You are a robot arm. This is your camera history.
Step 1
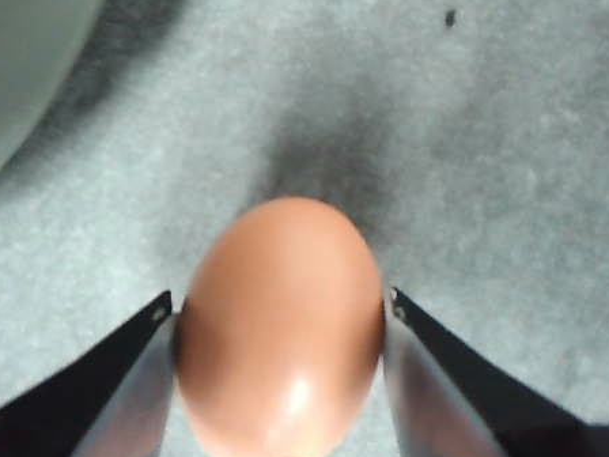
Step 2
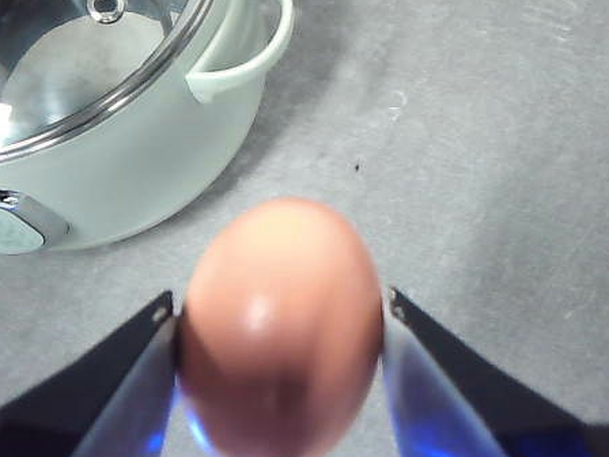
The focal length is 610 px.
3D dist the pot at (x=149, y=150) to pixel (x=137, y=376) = 22.0 centimetres
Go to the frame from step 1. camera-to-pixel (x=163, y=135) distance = 15.2 centimetres
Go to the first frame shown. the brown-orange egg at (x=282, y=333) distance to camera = 11.1 centimetres
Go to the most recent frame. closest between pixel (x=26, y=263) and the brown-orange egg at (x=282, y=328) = The brown-orange egg at (x=282, y=328)
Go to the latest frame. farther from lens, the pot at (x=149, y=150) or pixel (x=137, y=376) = The pot at (x=149, y=150)
